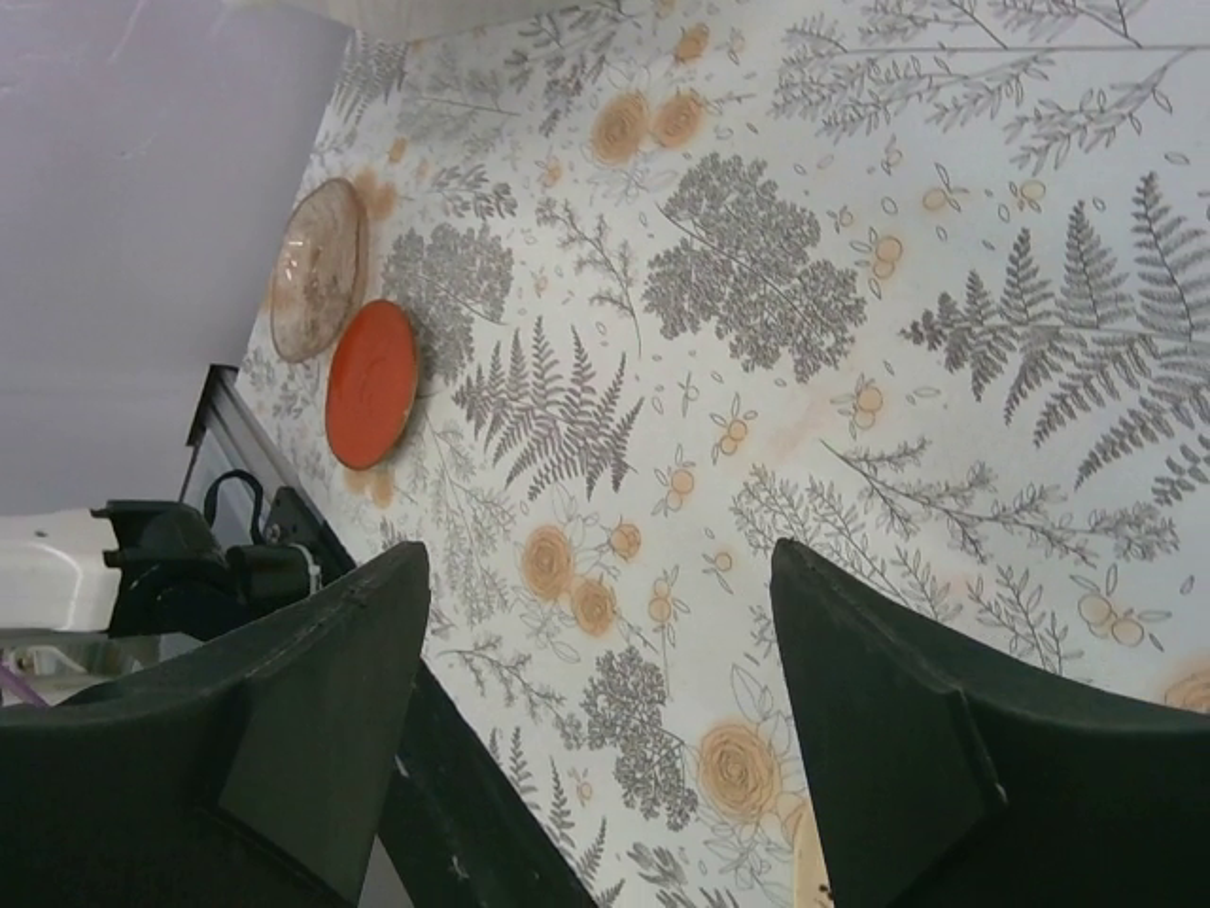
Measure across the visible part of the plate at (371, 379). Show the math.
Real size ≈ 11.8 cm
Opposite edges: (351, 468), (392, 303)
Apparent size = √((392 - 351)² + (468 - 303)²) = 170 px
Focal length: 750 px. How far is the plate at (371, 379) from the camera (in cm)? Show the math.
Depth = focal length · real size / apparent size = 750 · 11.8 / 170 = 52.1 cm
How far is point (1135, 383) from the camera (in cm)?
23.3
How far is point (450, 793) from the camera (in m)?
0.44
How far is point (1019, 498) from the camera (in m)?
0.25
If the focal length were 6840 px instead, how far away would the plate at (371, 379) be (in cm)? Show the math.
Depth = focal length · real size / apparent size = 6840 · 11.8 / 170 = 474.8 cm
